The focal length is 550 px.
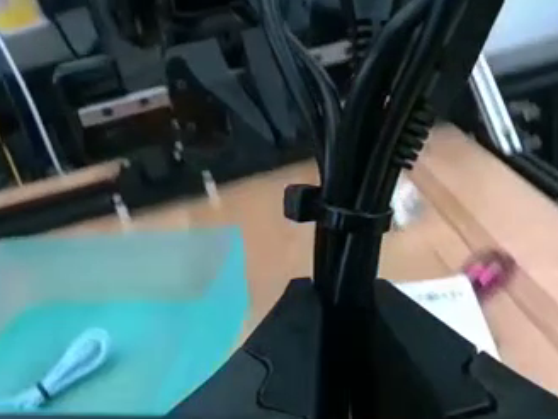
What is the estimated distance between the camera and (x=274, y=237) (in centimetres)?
53.7

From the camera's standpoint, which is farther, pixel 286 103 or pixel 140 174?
pixel 140 174

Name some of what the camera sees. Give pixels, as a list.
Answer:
- black cable [381,53]

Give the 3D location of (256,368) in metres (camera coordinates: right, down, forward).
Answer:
(-0.003, 0.020, 0.068)

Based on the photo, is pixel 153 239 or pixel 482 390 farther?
pixel 153 239

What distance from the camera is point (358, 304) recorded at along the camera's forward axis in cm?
9.2

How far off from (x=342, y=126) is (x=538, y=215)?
0.442 m

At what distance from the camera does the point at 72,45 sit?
947 mm

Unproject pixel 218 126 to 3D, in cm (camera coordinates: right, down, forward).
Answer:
(-3.3, -4.5, 30.1)

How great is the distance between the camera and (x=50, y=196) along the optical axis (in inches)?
28.30

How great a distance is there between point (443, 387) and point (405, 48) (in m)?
0.050

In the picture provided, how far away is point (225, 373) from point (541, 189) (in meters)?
0.524

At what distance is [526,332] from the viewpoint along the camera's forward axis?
0.363 meters

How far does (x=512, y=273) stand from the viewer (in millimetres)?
416

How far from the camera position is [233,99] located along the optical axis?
0.278 metres

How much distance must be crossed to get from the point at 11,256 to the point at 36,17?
89.9 cm

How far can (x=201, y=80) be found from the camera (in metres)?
0.284

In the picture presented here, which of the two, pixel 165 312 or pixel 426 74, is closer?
pixel 426 74
